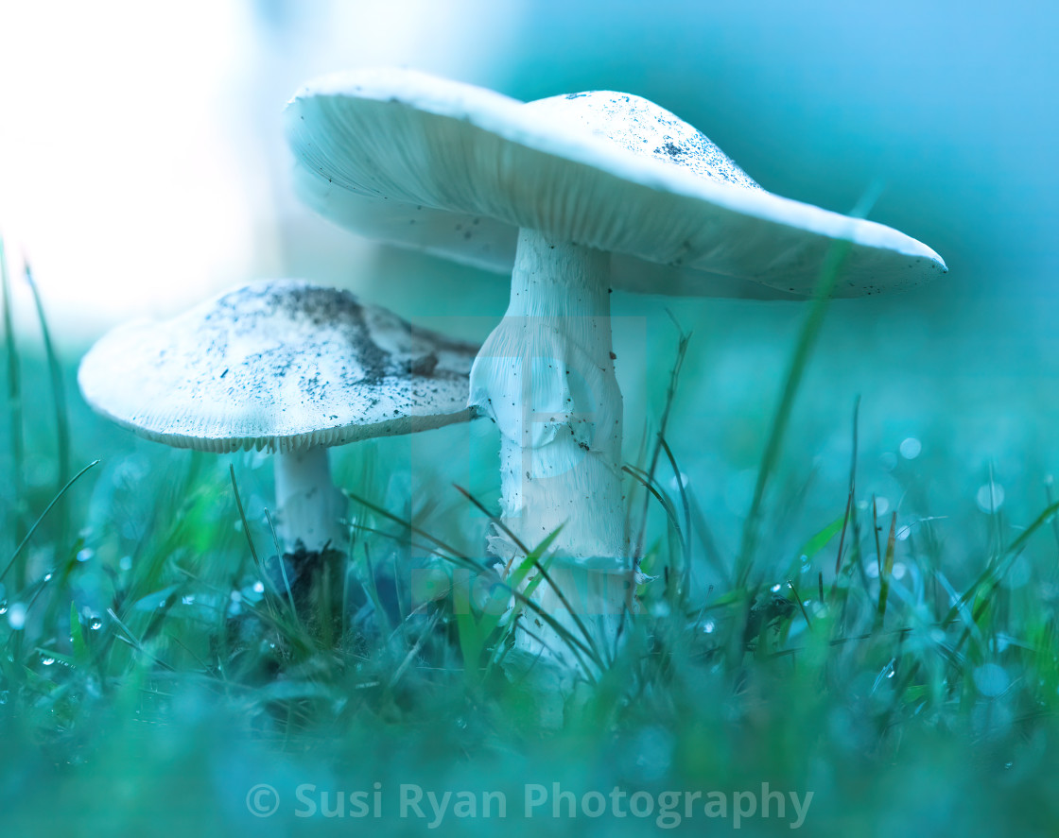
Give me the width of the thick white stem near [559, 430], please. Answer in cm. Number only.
2.0
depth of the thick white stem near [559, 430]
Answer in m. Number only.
0.134
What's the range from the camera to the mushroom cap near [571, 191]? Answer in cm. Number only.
10.5
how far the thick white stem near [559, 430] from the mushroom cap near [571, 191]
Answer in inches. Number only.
1.7
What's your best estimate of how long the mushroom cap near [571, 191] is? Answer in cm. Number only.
9.1
